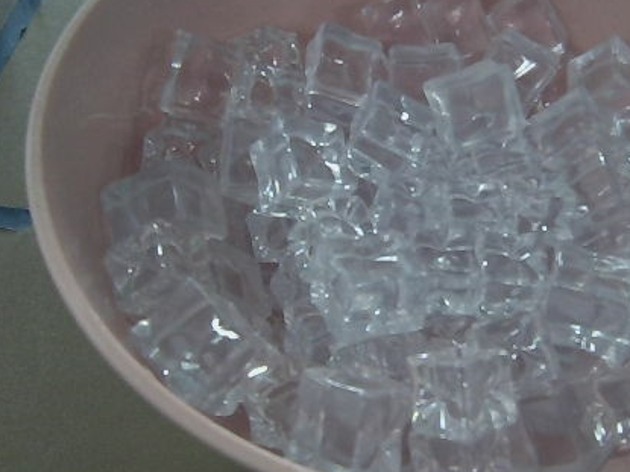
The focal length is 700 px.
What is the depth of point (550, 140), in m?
0.224
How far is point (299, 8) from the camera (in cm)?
24.1
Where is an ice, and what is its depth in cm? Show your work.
Pixel: (351, 412)
Endpoints: (296, 414), (402, 435)
Size in the image = √((402 - 296)² + (435 - 414)²) = 108 px
Actual size ≈ 2.5 cm
Distance = focal length × actual size / size in the image = 700 × 2.5 / 108 = 16.2 cm
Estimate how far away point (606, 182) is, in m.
0.213
